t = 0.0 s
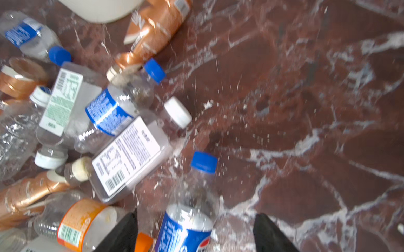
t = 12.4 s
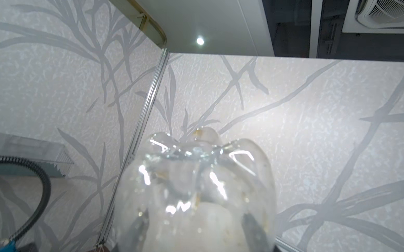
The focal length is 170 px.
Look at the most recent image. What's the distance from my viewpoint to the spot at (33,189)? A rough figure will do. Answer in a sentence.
The distance from the camera to the spot at (33,189) is 59 centimeters.
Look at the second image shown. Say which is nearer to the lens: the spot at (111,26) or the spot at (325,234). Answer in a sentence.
Of the spot at (111,26) and the spot at (325,234), nearest the camera position is the spot at (325,234).
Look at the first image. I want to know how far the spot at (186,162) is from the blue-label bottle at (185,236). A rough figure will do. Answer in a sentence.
From the spot at (186,162) to the blue-label bottle at (185,236) it is 9 centimeters.
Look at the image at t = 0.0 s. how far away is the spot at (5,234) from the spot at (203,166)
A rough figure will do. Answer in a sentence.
Between the spot at (203,166) and the spot at (5,234), the distance is 32 centimeters.
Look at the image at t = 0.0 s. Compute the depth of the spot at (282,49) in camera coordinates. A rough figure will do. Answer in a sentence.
The distance from the camera to the spot at (282,49) is 24 centimeters.
